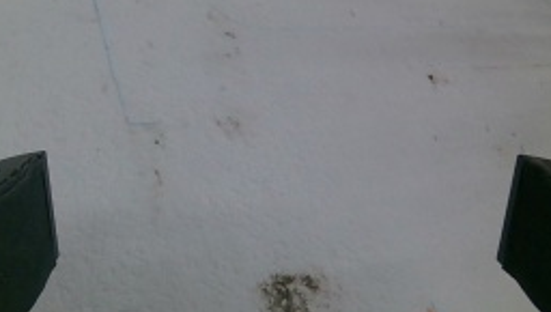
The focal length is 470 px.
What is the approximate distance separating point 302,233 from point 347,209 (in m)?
0.025

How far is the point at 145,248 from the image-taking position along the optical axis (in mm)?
154

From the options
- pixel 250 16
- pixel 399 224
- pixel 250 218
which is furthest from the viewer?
pixel 250 16

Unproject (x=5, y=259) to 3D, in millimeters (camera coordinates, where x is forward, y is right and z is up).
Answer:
(74, -45, -17)

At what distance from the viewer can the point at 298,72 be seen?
23.0cm

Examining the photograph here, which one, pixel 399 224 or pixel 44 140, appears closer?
pixel 44 140

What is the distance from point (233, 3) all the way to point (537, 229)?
7.60 inches

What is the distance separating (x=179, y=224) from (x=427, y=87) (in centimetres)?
16.2

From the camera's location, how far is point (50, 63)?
181 mm

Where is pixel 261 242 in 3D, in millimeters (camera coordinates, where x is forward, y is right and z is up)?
(172, -6, -31)

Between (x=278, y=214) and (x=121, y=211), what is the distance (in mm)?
59

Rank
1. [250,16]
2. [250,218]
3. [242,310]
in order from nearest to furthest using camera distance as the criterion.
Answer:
[242,310] → [250,218] → [250,16]

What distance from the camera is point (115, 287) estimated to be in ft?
0.473

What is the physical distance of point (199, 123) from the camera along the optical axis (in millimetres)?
191

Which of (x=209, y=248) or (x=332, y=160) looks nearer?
(x=209, y=248)

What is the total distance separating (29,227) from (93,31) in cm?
14.0

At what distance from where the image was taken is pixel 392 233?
0.195 meters

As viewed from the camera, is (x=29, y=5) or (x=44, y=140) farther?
(x=29, y=5)

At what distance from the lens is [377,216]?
198 millimetres

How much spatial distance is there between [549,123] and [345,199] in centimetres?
15.6

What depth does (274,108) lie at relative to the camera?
0.211 metres

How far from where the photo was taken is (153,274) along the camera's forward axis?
15.1cm

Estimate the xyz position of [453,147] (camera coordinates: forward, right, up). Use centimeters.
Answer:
(23.9, 8.6, 0.4)
